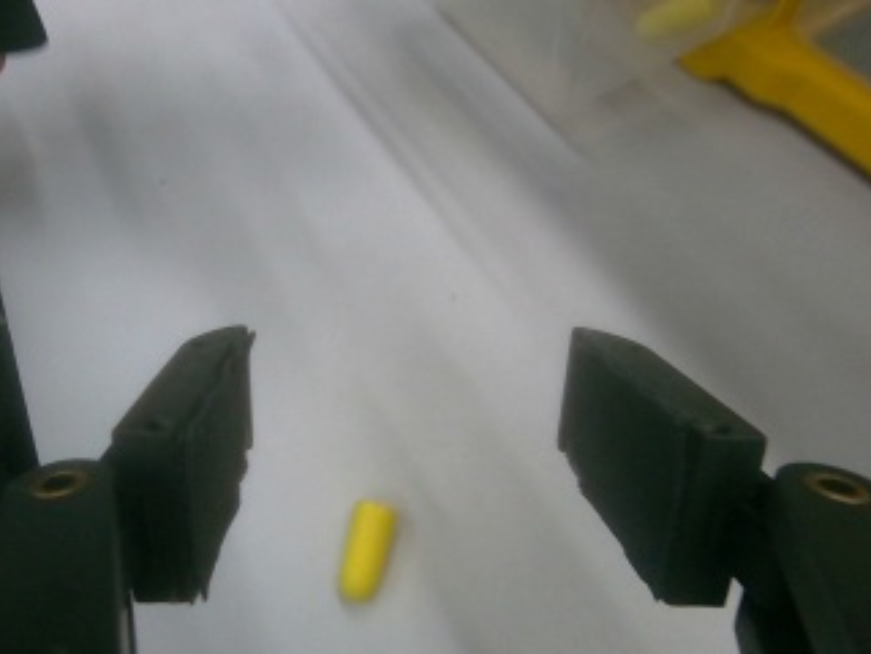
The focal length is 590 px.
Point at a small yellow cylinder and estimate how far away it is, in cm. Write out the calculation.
Position in the image: (371, 519)
Endpoints: (359, 599), (376, 503)
Size in the image = √((376 - 359)² + (599 - 503)²) = 97 px
Physical size ≈ 2.4 cm
Depth = focal length × physical size / size in the image = 590 × 2.4 / 97 = 14.6 cm
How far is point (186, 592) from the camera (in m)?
0.070
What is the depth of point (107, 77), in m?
0.274
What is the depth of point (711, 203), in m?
0.205
